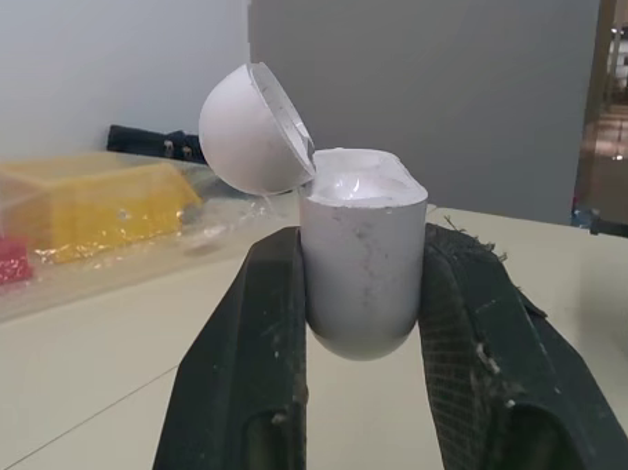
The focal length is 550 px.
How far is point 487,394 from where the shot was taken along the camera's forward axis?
62mm

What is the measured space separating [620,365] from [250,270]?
321mm

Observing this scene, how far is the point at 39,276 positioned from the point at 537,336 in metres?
0.428

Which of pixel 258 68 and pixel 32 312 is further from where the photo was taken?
pixel 32 312

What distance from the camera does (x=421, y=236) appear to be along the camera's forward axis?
0.274ft

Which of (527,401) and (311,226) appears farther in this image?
(311,226)

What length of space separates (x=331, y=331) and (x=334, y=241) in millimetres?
15

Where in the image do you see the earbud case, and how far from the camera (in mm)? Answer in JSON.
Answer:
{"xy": [359, 212], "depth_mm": 78}

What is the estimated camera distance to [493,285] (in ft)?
0.237

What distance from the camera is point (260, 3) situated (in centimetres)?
93.1

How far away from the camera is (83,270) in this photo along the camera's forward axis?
0.438 m

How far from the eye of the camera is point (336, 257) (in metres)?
0.081

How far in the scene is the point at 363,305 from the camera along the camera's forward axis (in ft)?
0.270

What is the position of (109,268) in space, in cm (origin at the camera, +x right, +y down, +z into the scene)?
(-17.0, 2.7, 44.9)

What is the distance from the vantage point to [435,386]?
81 mm

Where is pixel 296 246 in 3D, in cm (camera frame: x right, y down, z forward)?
(-0.3, 0.2, 8.4)

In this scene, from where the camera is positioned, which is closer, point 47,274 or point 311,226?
point 311,226

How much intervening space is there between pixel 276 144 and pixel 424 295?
34mm
